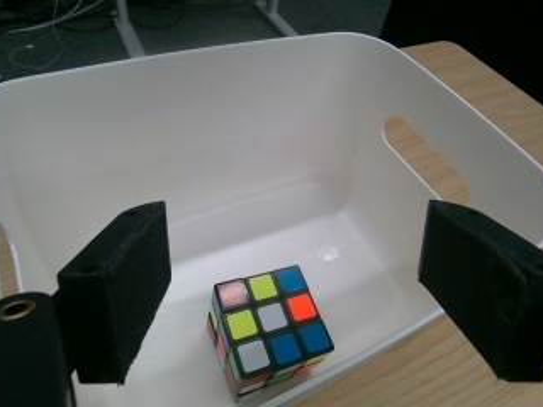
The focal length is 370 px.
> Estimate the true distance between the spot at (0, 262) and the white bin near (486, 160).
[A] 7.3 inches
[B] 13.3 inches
B
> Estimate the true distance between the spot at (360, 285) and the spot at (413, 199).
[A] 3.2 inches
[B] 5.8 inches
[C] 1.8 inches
A
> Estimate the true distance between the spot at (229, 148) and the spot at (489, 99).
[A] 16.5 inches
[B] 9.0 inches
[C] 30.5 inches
A
